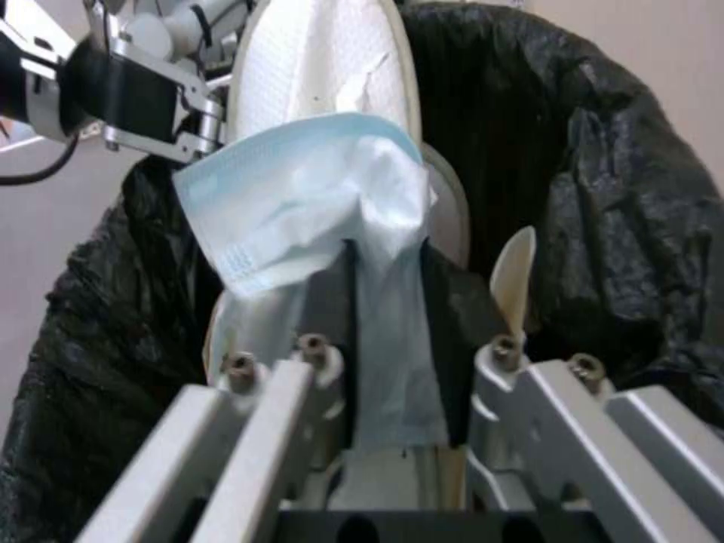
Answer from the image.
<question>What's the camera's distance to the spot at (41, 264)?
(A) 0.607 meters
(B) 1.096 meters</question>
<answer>(A)</answer>
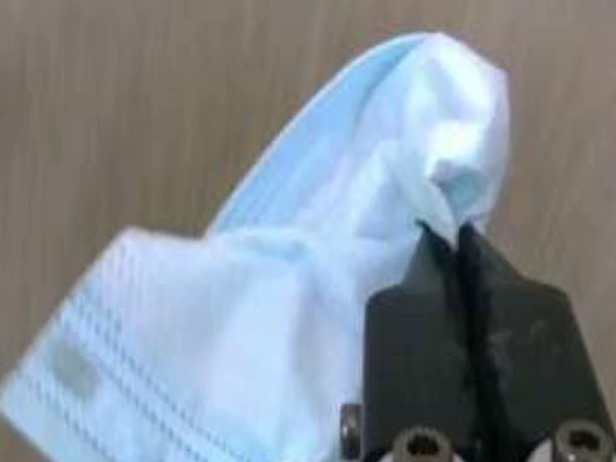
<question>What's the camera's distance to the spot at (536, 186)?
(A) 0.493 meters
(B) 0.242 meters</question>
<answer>(B)</answer>
